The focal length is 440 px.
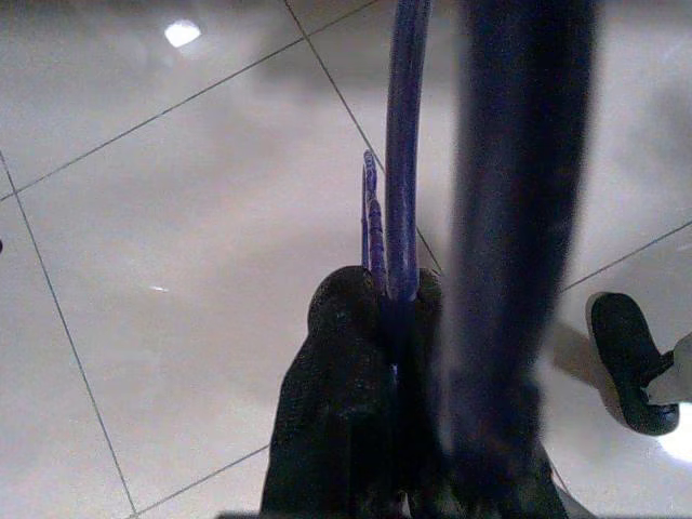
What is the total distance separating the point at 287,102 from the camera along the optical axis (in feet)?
2.42

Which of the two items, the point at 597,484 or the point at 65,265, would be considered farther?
the point at 65,265

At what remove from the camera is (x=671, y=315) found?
1.988 ft

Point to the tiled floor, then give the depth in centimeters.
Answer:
[163, 216], 72.7 centimeters

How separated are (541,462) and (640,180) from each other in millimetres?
732

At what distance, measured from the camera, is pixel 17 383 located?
2.330ft

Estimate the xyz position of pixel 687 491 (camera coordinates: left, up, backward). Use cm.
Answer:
(-44.5, -29.8, -56.4)

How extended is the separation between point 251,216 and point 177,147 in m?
0.19

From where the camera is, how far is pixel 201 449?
0.65 meters

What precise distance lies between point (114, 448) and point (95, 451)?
31 mm

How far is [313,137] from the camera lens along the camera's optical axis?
0.72 metres

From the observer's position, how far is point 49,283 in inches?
28.86

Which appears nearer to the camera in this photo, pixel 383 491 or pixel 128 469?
pixel 383 491

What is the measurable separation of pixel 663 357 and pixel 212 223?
0.66 m

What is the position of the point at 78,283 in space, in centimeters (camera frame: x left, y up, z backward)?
(43.8, -3.8, -72.6)

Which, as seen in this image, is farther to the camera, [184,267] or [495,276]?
[184,267]

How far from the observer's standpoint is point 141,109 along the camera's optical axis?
2.556ft

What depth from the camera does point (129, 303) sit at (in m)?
0.71

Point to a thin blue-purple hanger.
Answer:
(402,151)
